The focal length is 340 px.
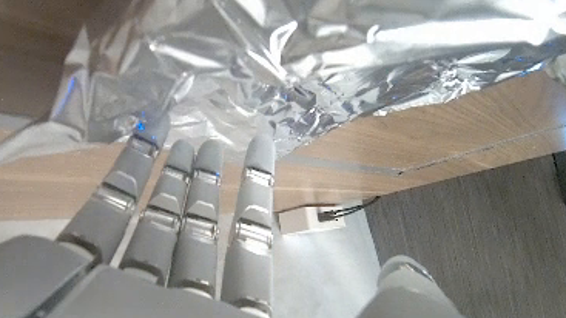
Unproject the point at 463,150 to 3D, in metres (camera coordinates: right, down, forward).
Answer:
(0.200, -0.005, 0.445)

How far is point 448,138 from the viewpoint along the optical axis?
0.37 metres

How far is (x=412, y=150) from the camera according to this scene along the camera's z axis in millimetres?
390

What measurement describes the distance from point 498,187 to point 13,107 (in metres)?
1.82

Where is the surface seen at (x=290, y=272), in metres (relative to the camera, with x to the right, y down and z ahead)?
(0.012, 0.205, 0.658)

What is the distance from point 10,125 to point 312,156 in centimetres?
23.9

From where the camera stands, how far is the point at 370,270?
870mm

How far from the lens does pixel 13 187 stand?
23.2 cm

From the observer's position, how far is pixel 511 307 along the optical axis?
5.100ft

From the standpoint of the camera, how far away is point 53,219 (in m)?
0.36

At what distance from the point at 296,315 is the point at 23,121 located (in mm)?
557

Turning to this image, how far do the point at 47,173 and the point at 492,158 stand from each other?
552 millimetres

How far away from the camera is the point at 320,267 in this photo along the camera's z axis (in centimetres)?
75.0

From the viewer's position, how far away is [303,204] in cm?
65.4

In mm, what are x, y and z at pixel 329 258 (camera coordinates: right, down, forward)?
(99, 209, 782)

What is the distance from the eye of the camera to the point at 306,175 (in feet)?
1.34
